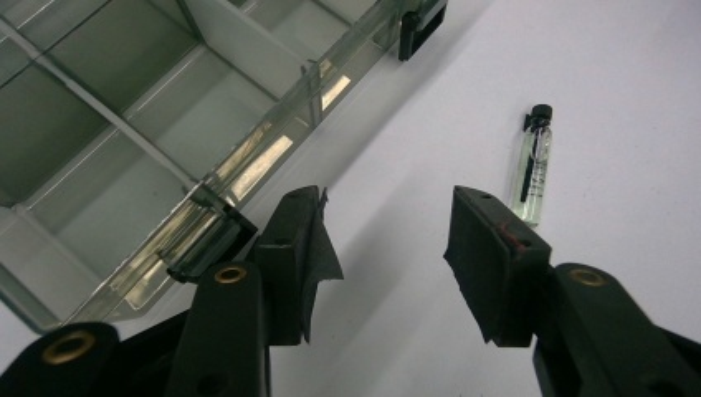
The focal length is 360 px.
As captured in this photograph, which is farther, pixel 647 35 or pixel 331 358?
pixel 647 35

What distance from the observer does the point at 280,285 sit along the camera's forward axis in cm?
6.9

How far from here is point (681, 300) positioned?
0.138 metres

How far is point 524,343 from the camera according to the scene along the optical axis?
0.074m

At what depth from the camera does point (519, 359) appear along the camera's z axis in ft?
0.426

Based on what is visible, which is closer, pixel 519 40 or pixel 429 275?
pixel 429 275

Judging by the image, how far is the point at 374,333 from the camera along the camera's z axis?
0.426 ft

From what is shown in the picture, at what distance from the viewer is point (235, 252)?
11.9 cm

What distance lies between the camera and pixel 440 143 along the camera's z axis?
0.150m

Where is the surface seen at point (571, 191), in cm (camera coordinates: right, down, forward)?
(9.1, -0.3, 14.8)

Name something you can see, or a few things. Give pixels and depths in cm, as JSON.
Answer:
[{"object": "vial", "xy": [533, 166], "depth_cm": 14.2}, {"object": "box", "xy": [149, 124], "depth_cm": 14.3}]

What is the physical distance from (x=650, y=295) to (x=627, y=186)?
0.145ft

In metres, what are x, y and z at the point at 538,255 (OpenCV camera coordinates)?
(0.034, 0.010, 0.065)

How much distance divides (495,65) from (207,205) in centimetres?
13.6

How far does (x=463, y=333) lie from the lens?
0.431 feet

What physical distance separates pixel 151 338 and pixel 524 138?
147 millimetres

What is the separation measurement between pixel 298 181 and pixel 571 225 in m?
0.111

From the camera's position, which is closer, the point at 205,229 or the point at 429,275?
the point at 205,229
